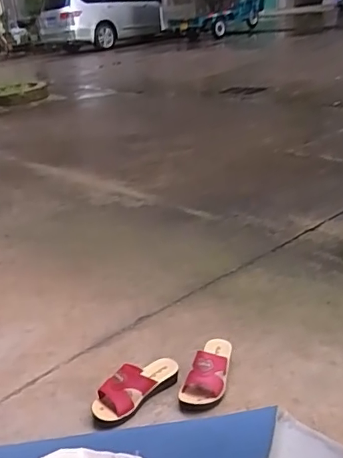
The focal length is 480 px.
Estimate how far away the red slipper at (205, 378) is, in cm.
107.9
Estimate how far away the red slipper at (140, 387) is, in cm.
104.7
